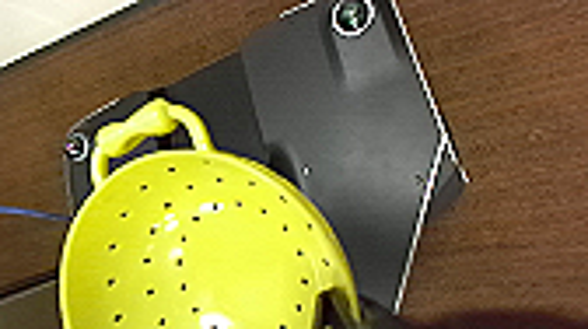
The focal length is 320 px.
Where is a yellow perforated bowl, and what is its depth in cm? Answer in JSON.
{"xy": [201, 253], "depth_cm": 15.7}
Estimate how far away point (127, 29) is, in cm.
83.2
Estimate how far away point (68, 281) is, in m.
0.14
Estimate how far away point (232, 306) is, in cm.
15.2
